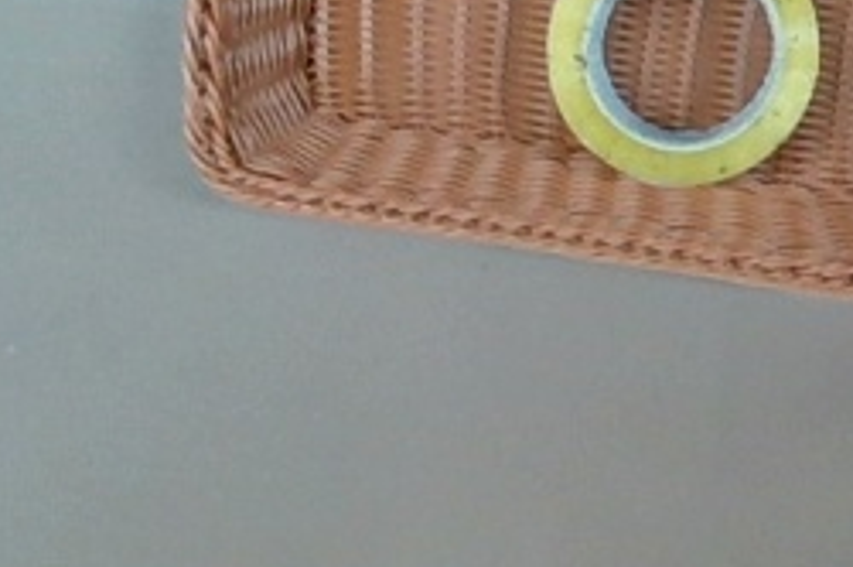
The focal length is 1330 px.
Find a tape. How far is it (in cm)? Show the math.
Location: (687, 165)
Edges: (547, 49), (820, 49)
Size in the image = 820 − 547 = 273 px
Physical size ≈ 11.7 cm
Depth = focal length × physical size / size in the image = 1330 × 11.7 / 273 = 57.0 cm
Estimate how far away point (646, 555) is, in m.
0.643
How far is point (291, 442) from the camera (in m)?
0.643
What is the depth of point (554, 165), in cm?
60.5
